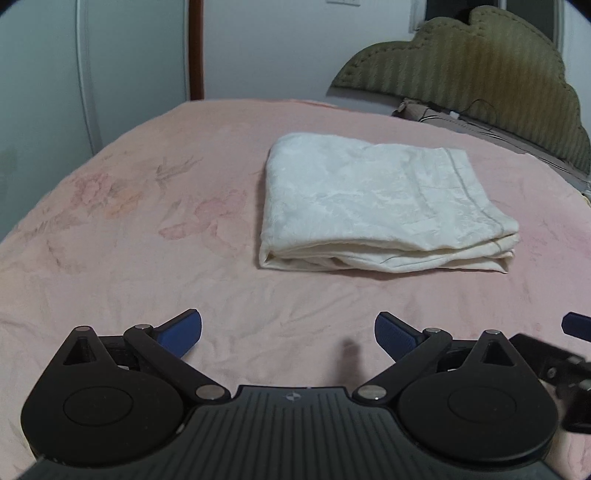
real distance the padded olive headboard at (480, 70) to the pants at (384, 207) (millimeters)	1517
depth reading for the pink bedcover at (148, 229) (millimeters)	244
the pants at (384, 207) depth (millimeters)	259
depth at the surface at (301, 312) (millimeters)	192
